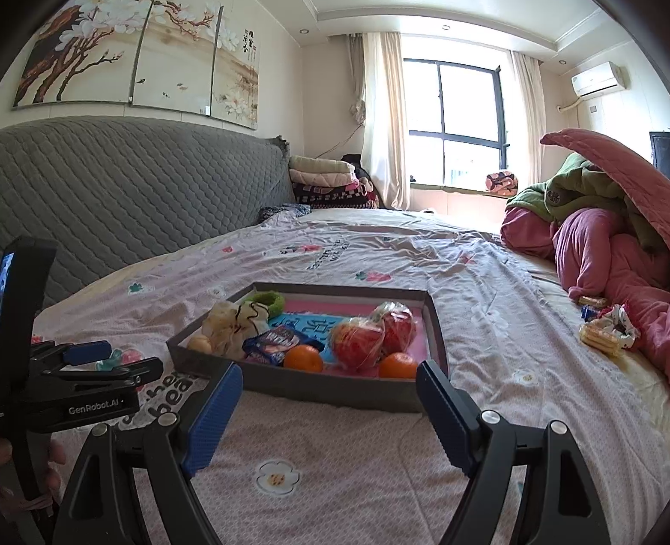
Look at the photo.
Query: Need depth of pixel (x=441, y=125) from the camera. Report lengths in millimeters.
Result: 2980mm.
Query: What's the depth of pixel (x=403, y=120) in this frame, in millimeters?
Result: 2436mm.
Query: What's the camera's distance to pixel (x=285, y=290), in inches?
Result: 17.8in.
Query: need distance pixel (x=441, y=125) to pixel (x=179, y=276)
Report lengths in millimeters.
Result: 3648mm.
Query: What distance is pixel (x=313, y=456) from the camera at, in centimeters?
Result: 16.4cm.
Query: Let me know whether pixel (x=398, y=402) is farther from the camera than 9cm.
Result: Yes.
